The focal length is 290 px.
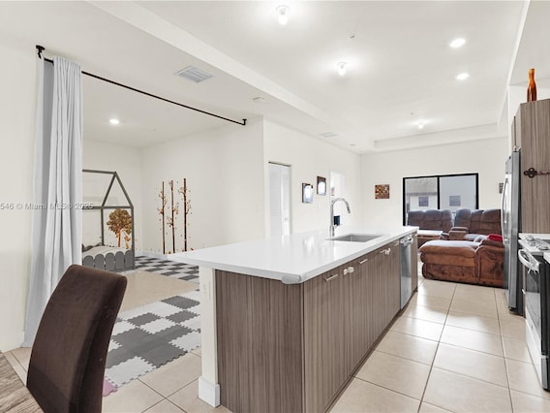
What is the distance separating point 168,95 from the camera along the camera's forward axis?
4150 mm

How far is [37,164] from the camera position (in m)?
2.65

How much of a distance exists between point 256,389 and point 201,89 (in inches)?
137

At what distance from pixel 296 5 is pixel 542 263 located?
8.70ft

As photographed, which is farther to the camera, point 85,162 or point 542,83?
point 85,162

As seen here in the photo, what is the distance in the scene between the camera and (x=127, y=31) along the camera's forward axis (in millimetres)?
2514

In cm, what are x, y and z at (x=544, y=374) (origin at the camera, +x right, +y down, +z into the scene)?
(167, 104, 178)

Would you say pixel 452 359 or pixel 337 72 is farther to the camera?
pixel 337 72

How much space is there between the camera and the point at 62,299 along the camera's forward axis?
1.04 meters

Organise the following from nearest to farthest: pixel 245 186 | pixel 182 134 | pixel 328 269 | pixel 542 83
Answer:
pixel 328 269 < pixel 542 83 < pixel 245 186 < pixel 182 134

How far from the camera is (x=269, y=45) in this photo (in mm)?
3144

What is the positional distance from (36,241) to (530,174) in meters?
4.62

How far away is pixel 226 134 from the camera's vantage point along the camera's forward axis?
554cm

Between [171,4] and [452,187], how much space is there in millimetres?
7613

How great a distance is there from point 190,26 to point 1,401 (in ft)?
9.95

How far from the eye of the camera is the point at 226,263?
1.57 m

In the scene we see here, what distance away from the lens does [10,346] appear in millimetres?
2517

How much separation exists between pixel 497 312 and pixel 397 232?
4.44ft

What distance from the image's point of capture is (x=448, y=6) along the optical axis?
2567 millimetres

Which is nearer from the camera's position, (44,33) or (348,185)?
(44,33)

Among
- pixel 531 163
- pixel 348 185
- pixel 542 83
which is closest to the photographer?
pixel 531 163

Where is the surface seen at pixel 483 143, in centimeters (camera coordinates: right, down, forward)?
(509, -152, 705)

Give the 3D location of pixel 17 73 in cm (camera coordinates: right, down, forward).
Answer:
(-228, -118, 262)
